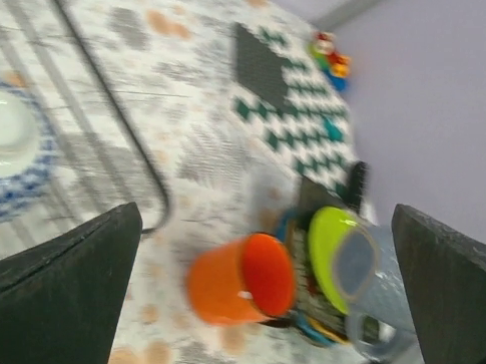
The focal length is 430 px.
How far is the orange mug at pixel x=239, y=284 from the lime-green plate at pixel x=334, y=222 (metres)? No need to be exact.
0.23 m
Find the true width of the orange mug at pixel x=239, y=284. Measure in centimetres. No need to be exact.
8 cm
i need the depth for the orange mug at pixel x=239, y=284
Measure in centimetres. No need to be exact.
41 cm
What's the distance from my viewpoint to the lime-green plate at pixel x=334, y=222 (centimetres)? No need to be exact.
61 cm
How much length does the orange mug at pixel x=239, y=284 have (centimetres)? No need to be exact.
12 cm
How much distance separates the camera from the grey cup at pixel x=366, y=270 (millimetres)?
249 mm
